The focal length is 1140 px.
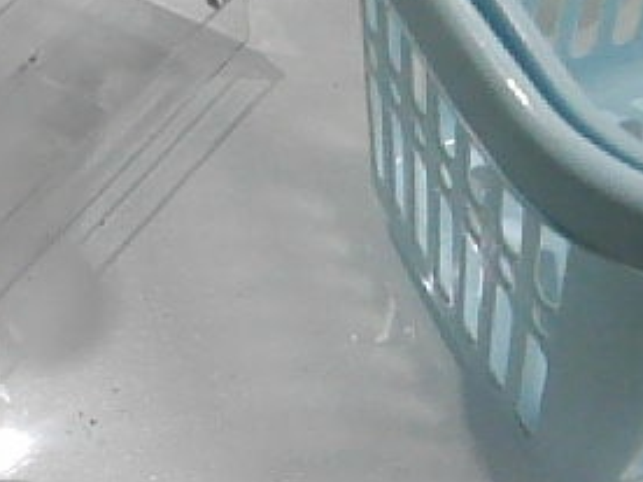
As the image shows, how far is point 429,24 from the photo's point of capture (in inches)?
10.12

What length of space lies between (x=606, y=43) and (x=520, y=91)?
0.254 m

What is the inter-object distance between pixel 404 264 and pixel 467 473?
8.8cm

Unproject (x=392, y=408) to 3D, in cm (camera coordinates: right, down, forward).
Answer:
(2.5, 5.9, 40.0)

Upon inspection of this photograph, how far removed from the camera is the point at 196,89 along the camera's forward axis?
499 mm

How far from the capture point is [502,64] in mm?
237

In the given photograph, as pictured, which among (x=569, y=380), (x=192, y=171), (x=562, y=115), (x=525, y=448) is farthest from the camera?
(x=192, y=171)

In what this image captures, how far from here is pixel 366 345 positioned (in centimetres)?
41.7

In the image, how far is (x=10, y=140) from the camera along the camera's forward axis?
0.479m

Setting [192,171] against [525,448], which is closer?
[525,448]

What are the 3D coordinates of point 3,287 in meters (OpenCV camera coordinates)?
(-0.121, 0.018, 0.432)

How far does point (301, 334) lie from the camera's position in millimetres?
419

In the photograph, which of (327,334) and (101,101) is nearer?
(327,334)

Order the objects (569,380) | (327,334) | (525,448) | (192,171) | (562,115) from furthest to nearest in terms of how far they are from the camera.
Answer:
1. (192,171)
2. (327,334)
3. (525,448)
4. (569,380)
5. (562,115)

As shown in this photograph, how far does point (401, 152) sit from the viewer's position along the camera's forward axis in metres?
0.379

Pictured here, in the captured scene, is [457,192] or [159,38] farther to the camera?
[159,38]

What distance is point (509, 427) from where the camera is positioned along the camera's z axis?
1.256 ft

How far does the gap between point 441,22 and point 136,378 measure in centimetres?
20.5

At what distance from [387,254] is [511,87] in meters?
0.212

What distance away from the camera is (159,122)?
1.597 ft

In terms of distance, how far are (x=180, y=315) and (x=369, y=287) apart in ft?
0.236

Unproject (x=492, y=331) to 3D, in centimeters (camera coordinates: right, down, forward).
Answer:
(5.4, 2.9, 35.9)

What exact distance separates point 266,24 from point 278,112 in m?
0.056
